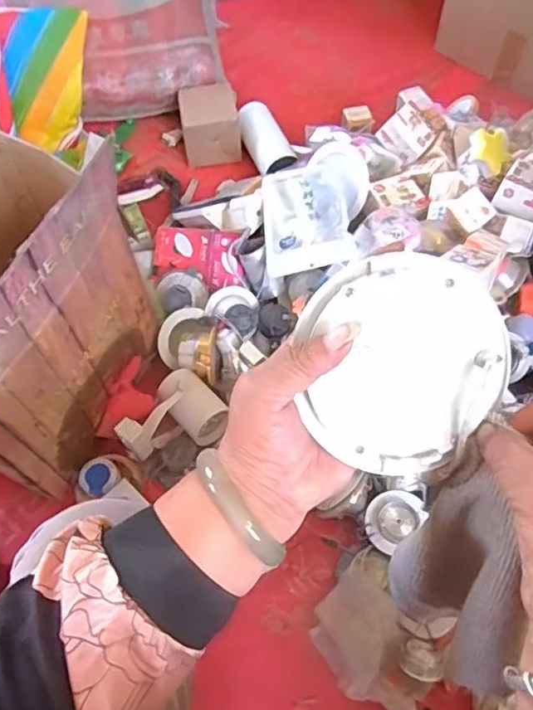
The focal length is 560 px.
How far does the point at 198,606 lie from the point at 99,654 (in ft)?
0.17

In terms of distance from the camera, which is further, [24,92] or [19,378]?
[24,92]

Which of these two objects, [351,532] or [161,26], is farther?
[161,26]

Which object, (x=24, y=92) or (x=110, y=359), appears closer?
(x=110, y=359)

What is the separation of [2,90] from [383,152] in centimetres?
72.8

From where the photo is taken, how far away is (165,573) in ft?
0.90

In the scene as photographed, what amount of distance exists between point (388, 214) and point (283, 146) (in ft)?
1.03

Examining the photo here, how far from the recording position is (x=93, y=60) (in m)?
1.12

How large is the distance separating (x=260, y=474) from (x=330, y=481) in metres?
0.04

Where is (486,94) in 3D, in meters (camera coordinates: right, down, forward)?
(0.505, -0.595, 1.318)

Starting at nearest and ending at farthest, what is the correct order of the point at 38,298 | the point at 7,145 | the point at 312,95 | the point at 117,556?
the point at 117,556 → the point at 38,298 → the point at 7,145 → the point at 312,95

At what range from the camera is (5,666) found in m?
0.26

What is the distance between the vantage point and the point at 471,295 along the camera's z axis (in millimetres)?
289

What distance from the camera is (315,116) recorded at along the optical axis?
127.2 cm

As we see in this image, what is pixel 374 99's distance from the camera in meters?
1.30

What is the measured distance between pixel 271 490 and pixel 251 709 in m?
0.58

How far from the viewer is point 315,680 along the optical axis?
70.6 cm

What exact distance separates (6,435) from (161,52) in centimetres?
86.7

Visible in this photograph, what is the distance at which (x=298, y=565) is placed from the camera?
790 mm

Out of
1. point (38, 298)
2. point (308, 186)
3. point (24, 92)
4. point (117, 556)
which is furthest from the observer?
point (24, 92)

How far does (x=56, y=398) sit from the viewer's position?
26.53 inches

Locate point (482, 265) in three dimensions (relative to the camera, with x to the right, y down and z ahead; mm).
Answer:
(309, -127, 807)

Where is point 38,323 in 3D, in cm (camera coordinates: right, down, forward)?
(-23.1, -3.2, 57.0)
